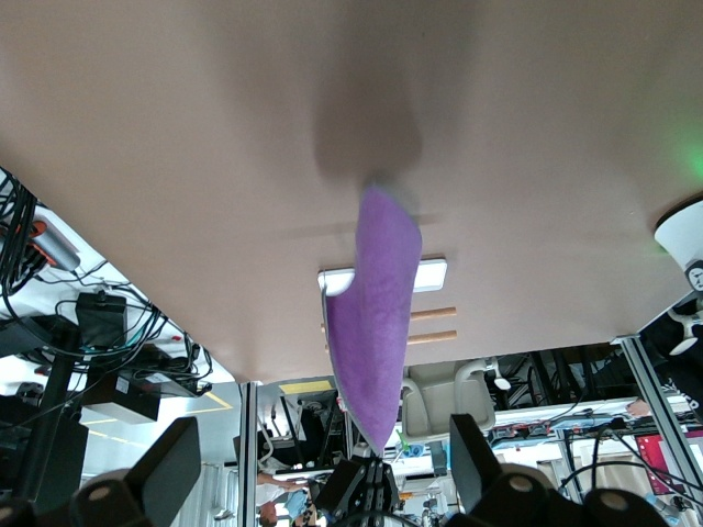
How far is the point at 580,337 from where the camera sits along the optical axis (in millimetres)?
1151

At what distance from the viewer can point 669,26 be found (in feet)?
1.392

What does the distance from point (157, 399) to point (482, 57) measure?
135.0 centimetres

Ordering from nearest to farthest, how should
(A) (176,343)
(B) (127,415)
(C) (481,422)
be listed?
(A) (176,343), (B) (127,415), (C) (481,422)

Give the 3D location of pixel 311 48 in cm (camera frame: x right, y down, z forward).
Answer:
(-4.2, -21.3, 41.5)

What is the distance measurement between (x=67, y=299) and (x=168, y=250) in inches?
12.79

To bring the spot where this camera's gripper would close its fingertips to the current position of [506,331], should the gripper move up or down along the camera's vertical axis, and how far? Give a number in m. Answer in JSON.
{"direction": "down", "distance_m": 0.106}

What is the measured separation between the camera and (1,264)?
23.42 inches

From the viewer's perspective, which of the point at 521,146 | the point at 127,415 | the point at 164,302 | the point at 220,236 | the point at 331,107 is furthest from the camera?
the point at 127,415

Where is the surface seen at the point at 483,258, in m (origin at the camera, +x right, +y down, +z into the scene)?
(0.235, -0.012, 0.770)

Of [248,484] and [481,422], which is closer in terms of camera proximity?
[248,484]

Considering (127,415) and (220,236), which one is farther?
(127,415)

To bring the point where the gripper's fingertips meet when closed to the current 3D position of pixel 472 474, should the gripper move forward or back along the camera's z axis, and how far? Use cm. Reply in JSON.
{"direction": "back", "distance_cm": 4.6}

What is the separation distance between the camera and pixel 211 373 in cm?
122.4

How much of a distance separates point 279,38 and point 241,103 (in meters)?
0.086

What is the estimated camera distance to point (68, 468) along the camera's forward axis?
40.99 inches

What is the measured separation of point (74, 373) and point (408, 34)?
105.2 cm

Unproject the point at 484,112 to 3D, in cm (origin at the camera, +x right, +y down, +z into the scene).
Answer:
(15.4, -18.0, 49.8)

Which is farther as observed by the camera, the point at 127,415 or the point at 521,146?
the point at 127,415

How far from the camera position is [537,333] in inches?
43.18

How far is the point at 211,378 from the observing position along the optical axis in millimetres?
1269

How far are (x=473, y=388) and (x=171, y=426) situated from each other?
184.1 cm

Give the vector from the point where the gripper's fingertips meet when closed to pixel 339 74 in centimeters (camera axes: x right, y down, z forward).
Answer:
(-0.4, -25.9, 27.7)

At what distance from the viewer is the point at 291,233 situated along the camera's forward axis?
0.663 metres

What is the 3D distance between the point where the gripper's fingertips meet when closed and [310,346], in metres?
0.899

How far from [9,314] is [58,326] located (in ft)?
0.295

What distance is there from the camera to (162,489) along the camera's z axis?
0.392ft
